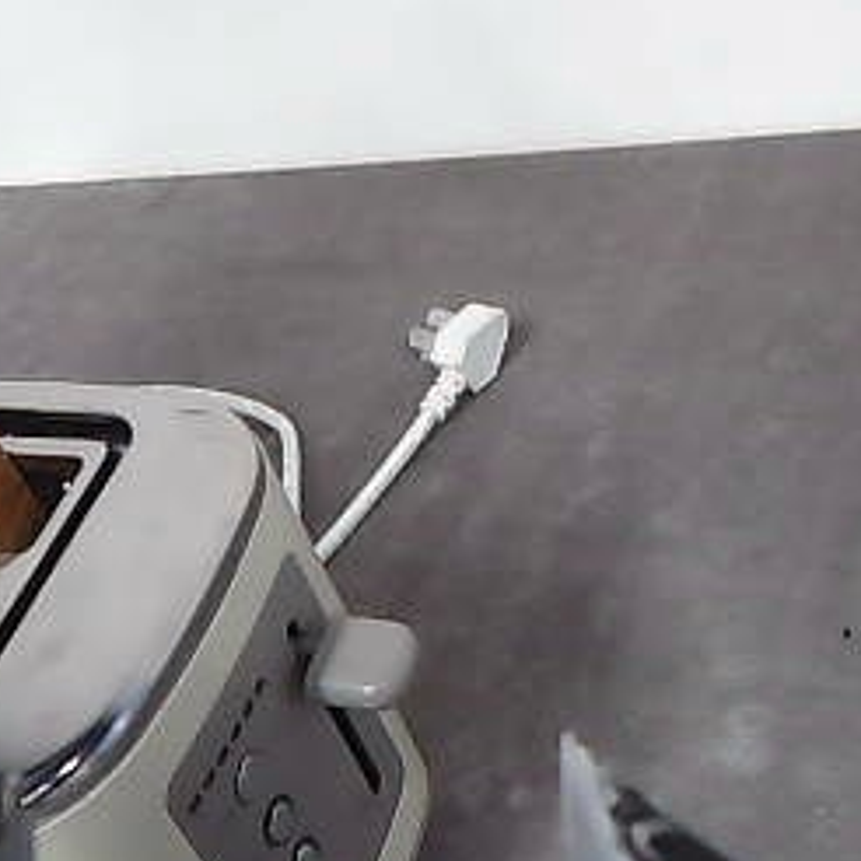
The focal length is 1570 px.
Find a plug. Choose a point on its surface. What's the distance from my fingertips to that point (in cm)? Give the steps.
Where the fingertips would meet: at (305, 813), depth ≈ 13.4 cm
Plug: at (463, 341), depth ≈ 68.2 cm
Ahead = object depth - fingertip depth = 68.2 - 13.4 = 54.8 cm
Right of the fingertips ≈ 6.8 cm
Down from the fingertips ≈ -9.9 cm
Distance = √(ahead² + right² + down²) = √(54.8² + 6.8² + (-9.9)²) = 56.1 cm
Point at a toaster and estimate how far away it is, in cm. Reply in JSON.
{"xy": [166, 687], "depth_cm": 39.0}
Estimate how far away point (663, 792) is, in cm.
52.2
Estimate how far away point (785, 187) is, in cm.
71.8
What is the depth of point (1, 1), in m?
0.882
